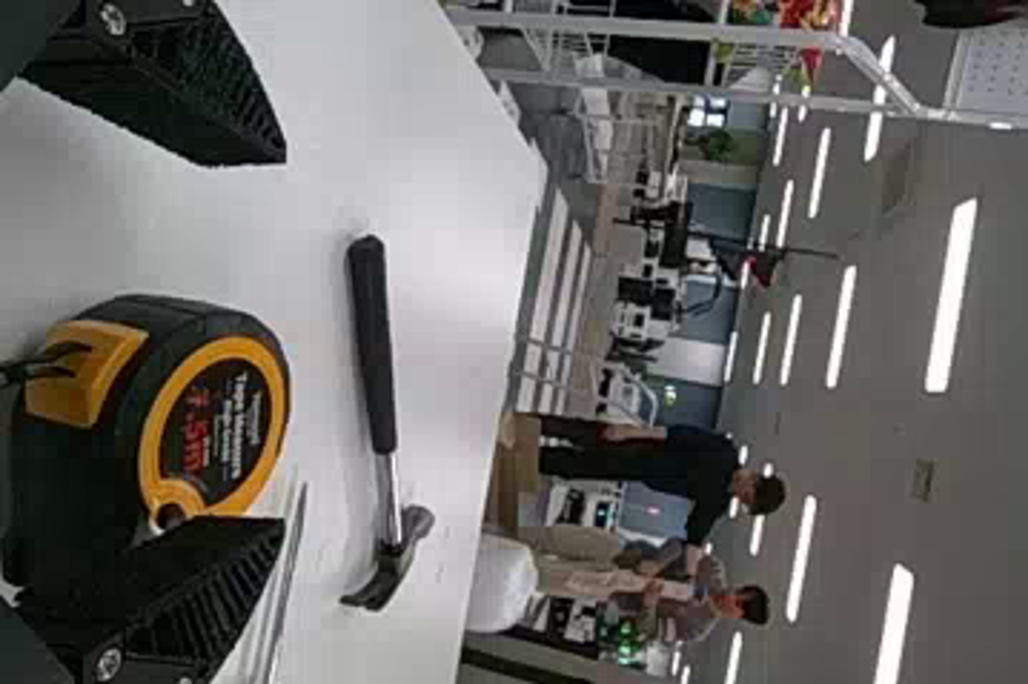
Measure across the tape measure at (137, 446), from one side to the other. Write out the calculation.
Real size ≈ 6.4 cm
Opposite edges: (92, 309), (164, 527)
Apparent size = √((164 - 92)² + (527 - 309)²) = 230 px
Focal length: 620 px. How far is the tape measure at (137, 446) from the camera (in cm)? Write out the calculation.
Distance = focal length × real size / apparent size = 620 × 6.4 / 230 = 17.3 cm
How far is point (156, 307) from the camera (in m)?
0.178
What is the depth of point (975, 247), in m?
3.919
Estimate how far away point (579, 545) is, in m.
3.676
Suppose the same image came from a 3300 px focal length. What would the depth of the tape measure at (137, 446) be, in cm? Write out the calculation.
Distance = focal length × real size / apparent size = 3300 × 6.4 / 230 = 91.8 cm
